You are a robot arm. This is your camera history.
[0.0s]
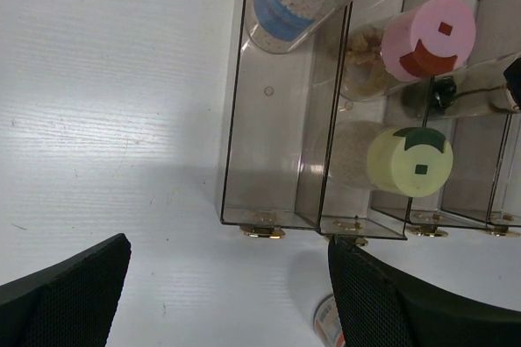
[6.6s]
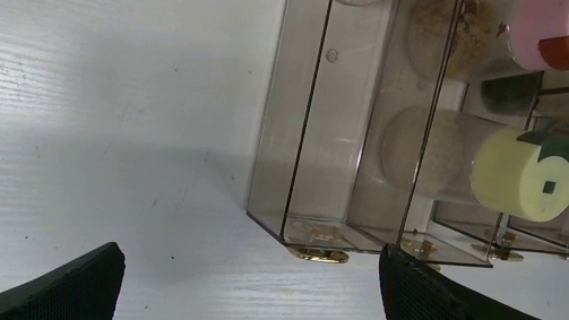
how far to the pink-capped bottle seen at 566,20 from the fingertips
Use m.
0.191 m
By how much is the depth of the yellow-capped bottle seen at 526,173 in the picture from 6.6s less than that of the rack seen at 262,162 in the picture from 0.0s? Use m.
0.100 m
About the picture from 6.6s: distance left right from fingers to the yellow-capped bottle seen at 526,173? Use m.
0.138 m to the right
